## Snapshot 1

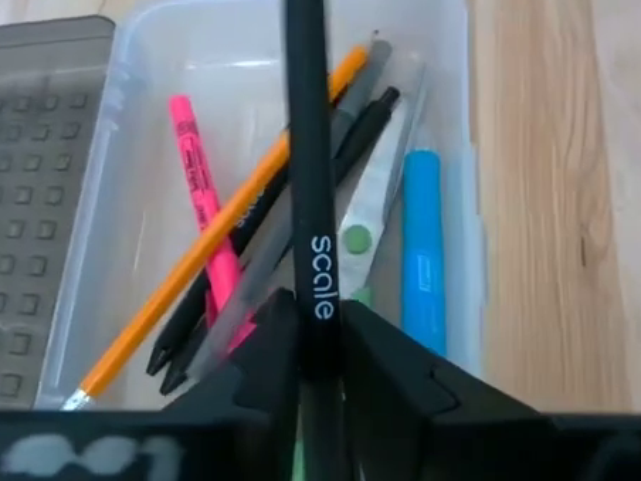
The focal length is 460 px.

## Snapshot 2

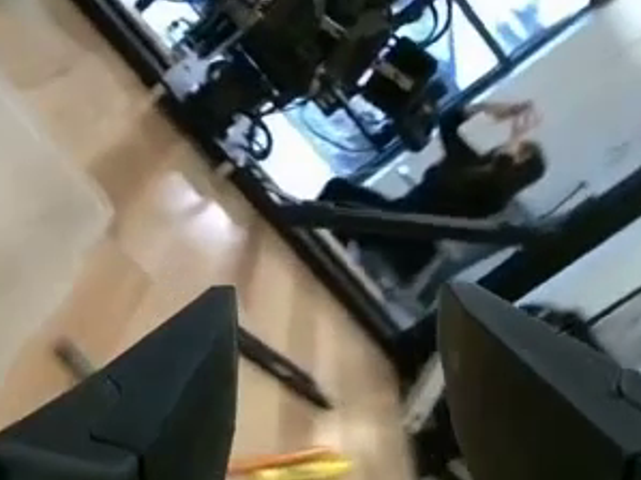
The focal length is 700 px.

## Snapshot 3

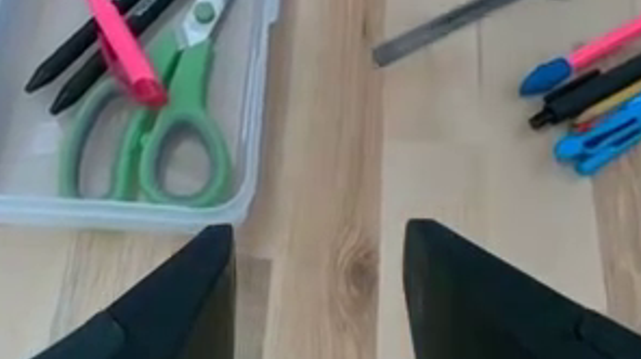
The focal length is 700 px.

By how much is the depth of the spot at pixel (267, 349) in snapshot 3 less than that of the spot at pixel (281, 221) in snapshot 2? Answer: 509 mm
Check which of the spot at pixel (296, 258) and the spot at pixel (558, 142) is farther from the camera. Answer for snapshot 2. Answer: the spot at pixel (558, 142)
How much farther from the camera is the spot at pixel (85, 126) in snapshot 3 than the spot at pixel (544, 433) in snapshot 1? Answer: 270 mm
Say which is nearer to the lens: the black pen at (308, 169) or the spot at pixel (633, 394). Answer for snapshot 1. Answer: the black pen at (308, 169)
